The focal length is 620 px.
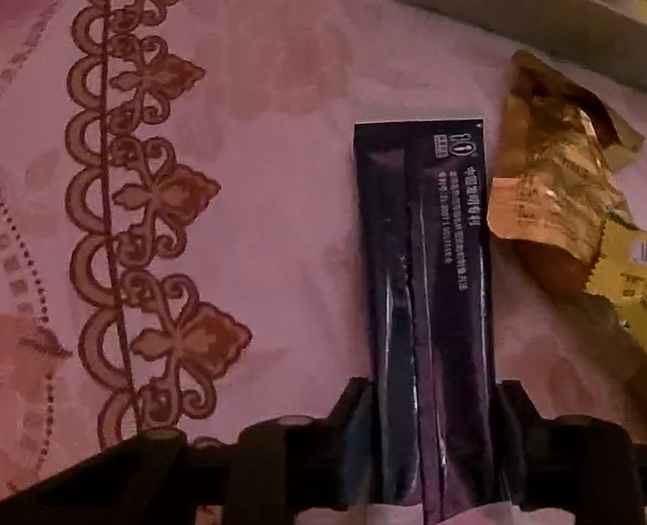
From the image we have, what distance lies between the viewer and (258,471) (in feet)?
0.277

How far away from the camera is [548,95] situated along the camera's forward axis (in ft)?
0.730

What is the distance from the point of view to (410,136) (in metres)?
0.190

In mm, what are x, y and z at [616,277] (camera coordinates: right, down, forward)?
(86, 5, 164)

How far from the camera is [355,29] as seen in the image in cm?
23.7

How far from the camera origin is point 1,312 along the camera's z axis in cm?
17.2

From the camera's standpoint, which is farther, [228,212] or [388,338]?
[228,212]

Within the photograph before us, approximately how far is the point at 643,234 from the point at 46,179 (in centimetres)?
19.7

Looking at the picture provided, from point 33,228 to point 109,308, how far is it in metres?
0.040

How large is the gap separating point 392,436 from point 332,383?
0.034m

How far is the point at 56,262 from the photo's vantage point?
18.1cm

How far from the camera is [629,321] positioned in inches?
6.36

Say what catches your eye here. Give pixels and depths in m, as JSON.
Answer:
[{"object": "long dark purple sachet", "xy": [427, 253], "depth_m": 0.169}]

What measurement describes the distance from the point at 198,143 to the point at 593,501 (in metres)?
0.172

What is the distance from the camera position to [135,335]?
17.5 centimetres

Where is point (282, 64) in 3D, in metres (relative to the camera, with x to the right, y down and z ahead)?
(-0.017, -0.075, 0.224)

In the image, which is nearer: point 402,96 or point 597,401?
point 597,401

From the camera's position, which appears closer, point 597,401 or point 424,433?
point 424,433
